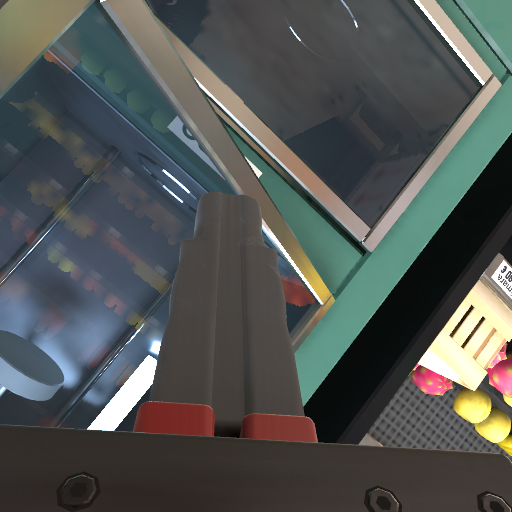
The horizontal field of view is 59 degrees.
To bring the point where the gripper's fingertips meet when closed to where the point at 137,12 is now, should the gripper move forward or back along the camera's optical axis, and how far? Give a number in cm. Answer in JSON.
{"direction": "forward", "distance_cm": 2.9}

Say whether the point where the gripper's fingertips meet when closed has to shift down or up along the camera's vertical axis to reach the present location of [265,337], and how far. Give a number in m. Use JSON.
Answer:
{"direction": "down", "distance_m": 0.032}

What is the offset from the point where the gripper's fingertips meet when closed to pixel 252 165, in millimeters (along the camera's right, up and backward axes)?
(7, 78, -299)

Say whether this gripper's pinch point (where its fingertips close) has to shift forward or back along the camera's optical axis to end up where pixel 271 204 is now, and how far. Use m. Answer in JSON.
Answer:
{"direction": "forward", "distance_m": 0.161}

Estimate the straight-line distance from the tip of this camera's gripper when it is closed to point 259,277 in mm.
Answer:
56

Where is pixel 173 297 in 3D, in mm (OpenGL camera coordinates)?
(-19, -10, -105)

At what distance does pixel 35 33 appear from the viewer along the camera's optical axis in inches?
6.82

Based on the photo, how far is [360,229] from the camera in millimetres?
492

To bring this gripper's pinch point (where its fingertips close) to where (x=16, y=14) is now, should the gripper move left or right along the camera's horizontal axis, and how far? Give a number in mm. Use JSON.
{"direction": "left", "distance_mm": 77}

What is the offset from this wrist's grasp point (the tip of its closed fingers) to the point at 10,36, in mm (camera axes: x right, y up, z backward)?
(-80, 66, -1)

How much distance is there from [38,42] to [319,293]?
1.102 feet

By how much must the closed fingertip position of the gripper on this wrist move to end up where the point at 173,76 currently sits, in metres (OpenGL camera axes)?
(-0.030, 0.073, -0.056)

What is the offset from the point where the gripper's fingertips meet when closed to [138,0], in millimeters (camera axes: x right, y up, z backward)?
(-40, 94, -27)

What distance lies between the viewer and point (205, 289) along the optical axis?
108mm

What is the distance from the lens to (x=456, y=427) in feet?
4.774

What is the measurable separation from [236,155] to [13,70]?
13.3 centimetres

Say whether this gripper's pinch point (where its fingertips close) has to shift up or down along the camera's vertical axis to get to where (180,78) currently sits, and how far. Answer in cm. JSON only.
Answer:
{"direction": "up", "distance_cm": 7.3}

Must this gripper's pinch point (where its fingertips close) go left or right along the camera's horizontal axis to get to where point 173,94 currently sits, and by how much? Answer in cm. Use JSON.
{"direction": "left", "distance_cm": 3.1}

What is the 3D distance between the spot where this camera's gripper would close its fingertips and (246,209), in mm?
17
